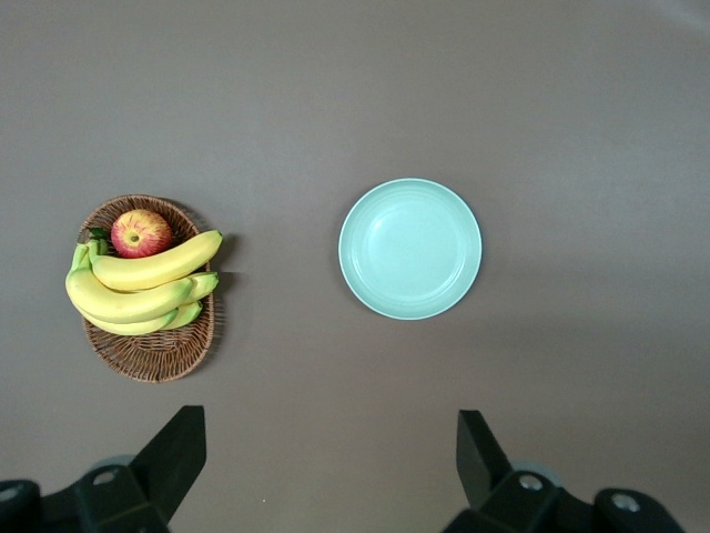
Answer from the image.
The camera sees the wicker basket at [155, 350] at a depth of 66.6 centimeters.
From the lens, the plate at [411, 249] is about 62.4 centimeters away.
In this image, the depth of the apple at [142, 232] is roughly 57.7 centimeters.
